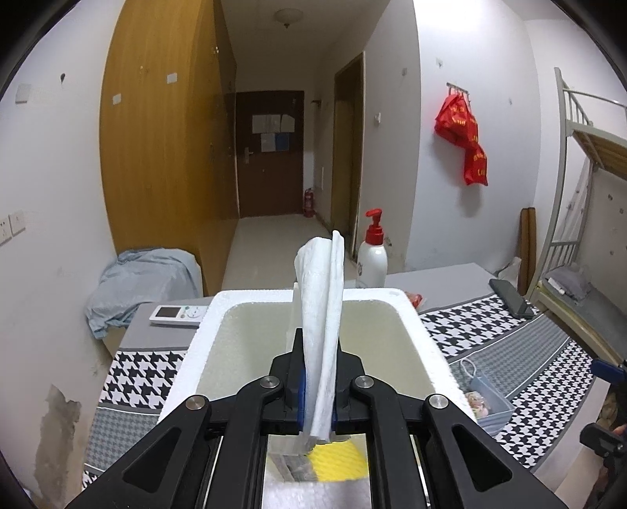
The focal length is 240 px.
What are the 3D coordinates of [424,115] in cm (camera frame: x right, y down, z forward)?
(63.0, -90.7, 106.7)

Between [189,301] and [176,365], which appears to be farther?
[189,301]

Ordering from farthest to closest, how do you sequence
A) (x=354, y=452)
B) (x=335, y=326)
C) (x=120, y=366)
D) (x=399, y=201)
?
(x=399, y=201) → (x=120, y=366) → (x=354, y=452) → (x=335, y=326)

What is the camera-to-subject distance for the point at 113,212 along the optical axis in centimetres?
102.1

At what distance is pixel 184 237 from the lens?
1.227 metres

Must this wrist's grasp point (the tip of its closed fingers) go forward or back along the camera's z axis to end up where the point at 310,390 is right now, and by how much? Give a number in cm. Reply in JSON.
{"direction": "back", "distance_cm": 5.2}

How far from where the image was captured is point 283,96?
2.933m

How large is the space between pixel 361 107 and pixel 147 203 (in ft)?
6.023

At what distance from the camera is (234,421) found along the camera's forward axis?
6.0 cm

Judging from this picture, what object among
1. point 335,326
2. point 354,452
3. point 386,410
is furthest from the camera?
point 354,452

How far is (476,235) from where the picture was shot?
154.6cm

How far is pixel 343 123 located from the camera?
233.0 cm

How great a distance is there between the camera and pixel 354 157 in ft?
7.419

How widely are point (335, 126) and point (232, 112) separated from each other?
154.2 cm

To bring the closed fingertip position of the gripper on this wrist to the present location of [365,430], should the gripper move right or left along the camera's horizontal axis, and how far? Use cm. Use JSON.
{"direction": "right", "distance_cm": 1.7}

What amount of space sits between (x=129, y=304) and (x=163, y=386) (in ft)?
2.623

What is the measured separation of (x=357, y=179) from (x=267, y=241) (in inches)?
50.24

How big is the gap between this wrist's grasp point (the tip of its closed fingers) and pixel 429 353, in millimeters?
82

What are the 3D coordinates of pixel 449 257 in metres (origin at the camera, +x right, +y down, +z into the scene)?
(0.976, -0.115, 1.570)

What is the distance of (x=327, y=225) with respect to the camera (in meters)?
3.119

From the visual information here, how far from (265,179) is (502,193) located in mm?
3189

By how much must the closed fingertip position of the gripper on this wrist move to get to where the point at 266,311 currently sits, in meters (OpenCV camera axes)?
(-0.042, -0.001, 0.073)

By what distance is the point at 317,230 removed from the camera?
317.5cm

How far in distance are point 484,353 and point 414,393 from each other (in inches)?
11.93

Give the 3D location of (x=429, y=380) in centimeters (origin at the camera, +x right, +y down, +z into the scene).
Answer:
(7.0, 6.6, 12.6)

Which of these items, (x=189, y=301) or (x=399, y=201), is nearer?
(x=189, y=301)

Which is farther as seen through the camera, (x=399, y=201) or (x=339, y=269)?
(x=399, y=201)
